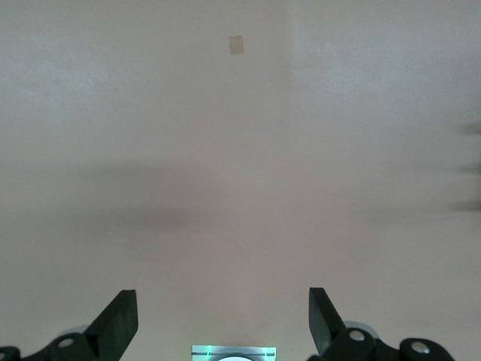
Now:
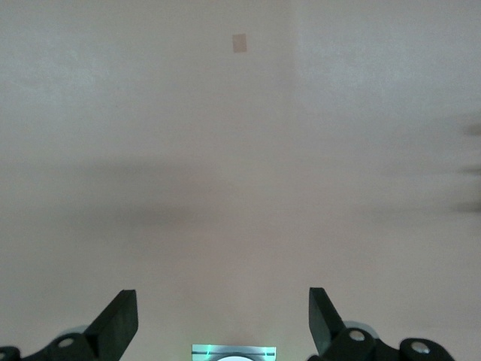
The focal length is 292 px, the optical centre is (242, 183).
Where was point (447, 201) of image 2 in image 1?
[445, 200]
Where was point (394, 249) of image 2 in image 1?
[392, 248]
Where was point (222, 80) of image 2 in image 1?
[219, 81]
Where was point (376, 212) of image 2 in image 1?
[374, 211]
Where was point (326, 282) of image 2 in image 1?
[326, 282]
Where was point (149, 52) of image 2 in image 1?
[147, 54]
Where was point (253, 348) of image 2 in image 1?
[253, 349]
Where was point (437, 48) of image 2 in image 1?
[432, 48]
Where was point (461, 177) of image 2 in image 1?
[458, 176]
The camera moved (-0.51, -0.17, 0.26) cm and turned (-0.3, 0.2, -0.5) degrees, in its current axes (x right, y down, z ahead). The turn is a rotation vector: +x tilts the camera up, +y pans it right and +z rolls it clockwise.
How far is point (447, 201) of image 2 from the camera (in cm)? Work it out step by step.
Same point in image 1: (445, 200)
Lens distortion: small
With the camera's turn undone = (445, 200) rotated by (0.3, -0.2, 0.5) degrees = (443, 200)
Disparity in x = 443 − 447 = -4 px, too small to triangulate
Depth ≈ 57.4 cm
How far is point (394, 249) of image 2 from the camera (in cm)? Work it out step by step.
Same point in image 1: (392, 248)
Lens distortion: small
With the camera's turn undone = (392, 248) rotated by (0.3, -0.2, 0.5) degrees = (390, 248)
Disparity in x = 390 − 394 = -4 px, too small to triangulate
Depth ≈ 59.9 cm
